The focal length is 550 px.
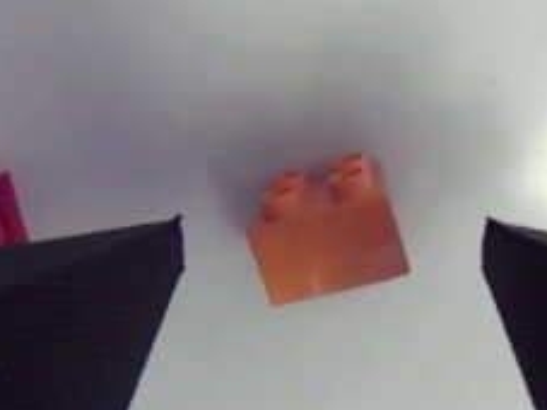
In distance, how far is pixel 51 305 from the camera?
2.55 inches

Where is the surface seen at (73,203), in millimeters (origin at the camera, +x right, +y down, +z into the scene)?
(-61, 2, 159)

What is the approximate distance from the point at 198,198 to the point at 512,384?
112 mm

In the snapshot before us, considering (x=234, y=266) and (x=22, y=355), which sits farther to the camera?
(x=234, y=266)

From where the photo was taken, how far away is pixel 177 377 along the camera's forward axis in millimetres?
172

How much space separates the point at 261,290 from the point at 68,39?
90 millimetres

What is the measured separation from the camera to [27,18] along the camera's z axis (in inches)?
5.70

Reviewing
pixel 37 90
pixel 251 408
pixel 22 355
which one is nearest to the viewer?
pixel 22 355

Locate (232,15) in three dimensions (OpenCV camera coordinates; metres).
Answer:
(-0.011, -0.048, 0.136)

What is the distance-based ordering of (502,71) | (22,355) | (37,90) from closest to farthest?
(22,355)
(502,71)
(37,90)

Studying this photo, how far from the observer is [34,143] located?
0.511 feet

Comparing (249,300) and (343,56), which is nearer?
(343,56)

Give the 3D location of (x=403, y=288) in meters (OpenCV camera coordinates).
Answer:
(0.036, 0.024, 0.151)

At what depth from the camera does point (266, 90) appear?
0.140 m

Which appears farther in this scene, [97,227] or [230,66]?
[97,227]

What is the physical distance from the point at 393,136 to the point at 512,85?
0.034 metres

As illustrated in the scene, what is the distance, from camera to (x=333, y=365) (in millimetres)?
162

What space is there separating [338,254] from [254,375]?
6.9 cm

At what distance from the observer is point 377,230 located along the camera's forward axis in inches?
4.54

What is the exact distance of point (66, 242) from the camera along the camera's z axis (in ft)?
0.263

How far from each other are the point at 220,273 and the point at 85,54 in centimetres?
7.3

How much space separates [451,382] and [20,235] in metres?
0.141

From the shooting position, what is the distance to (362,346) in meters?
0.159
